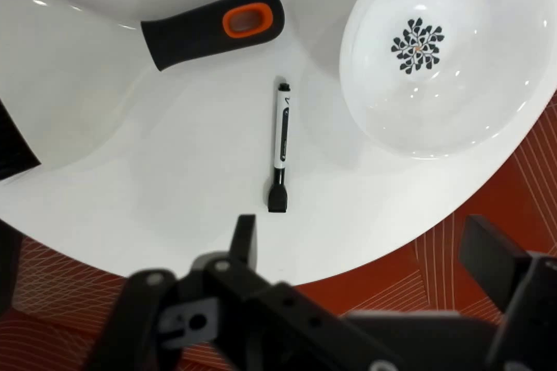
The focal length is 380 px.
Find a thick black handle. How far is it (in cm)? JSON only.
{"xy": [194, 35], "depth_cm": 27.1}
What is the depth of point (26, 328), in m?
0.764
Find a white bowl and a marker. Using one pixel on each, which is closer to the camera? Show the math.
White bowl: pixel (434, 101), depth ≈ 32.7 cm
Marker: pixel (277, 201), depth ≈ 36.5 cm
Comparison: 32.7 < 36.5
Answer: white bowl
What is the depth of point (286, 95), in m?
0.323
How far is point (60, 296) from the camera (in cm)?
73.7
